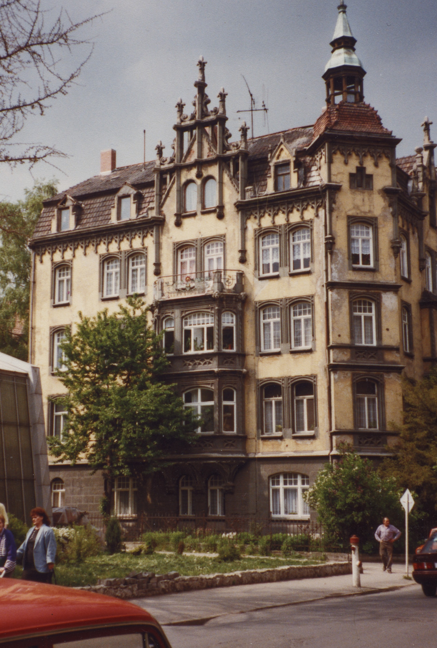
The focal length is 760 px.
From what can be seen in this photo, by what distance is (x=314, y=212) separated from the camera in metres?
35.8

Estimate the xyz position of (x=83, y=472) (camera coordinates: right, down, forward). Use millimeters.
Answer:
(-6734, 7399, 37525)

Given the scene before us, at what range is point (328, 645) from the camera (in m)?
10.2

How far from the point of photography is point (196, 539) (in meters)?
28.3

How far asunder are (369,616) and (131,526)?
2346 centimetres

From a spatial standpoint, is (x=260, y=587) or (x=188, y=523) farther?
(x=188, y=523)

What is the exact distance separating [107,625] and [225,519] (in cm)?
3261

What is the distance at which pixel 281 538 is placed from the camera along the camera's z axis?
2949 cm

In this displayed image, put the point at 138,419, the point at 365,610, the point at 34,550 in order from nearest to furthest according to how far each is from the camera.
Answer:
the point at 34,550 → the point at 365,610 → the point at 138,419

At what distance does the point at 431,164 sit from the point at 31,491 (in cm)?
3007

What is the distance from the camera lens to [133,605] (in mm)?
2825

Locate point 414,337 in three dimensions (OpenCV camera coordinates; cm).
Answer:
(943, 64, 3689)

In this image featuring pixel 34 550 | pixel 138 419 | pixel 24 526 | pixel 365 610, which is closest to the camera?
pixel 34 550

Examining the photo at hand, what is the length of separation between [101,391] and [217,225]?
396 inches

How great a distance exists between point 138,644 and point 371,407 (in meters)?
32.2

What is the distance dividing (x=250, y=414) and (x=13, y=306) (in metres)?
16.5

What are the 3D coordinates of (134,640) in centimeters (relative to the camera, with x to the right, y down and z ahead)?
(-29, 109, 259)

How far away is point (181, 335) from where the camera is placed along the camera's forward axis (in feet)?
120

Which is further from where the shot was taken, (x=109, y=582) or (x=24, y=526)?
(x=24, y=526)

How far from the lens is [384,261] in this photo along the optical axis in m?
35.3

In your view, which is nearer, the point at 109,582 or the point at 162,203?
the point at 109,582

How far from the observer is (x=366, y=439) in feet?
109

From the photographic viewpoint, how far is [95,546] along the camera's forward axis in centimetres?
2204
